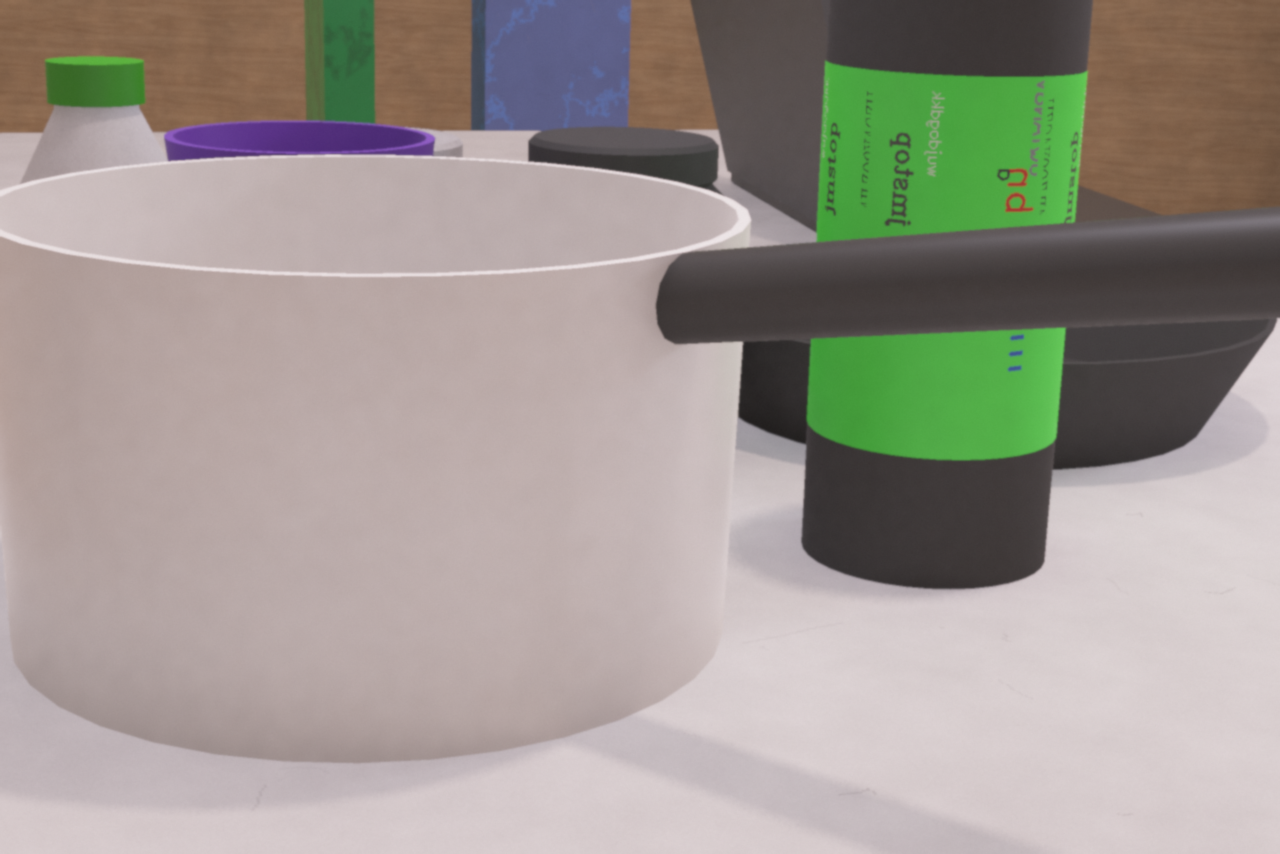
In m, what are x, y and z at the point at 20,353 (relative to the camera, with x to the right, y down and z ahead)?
(-0.145, -0.017, 0.461)

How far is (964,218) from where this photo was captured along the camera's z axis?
1.811ft

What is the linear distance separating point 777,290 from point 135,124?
26.6 cm

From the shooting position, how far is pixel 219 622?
0.45 metres

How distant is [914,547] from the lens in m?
0.58

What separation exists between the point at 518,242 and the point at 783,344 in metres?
0.13

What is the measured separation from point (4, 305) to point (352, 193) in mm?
167

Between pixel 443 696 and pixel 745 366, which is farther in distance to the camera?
pixel 745 366

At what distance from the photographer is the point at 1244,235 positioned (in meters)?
0.38

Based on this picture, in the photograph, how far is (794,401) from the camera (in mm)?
718

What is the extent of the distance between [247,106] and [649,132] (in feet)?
10.39

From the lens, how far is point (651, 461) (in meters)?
0.47

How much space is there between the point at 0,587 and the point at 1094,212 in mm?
835

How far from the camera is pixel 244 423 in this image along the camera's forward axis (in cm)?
43.2

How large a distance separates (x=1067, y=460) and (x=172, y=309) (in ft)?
1.24

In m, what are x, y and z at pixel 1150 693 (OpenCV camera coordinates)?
(0.132, 0.069, 0.508)

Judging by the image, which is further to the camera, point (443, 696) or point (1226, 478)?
point (1226, 478)

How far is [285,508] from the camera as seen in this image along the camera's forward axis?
17.19 inches

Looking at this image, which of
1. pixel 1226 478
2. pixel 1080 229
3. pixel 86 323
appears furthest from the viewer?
pixel 1226 478

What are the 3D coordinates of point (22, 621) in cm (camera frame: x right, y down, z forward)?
(-15.4, 4.9, 49.1)

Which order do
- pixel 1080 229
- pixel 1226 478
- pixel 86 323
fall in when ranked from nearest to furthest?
pixel 1080 229 → pixel 86 323 → pixel 1226 478

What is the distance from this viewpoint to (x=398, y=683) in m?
0.45

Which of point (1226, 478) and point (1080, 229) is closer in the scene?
point (1080, 229)
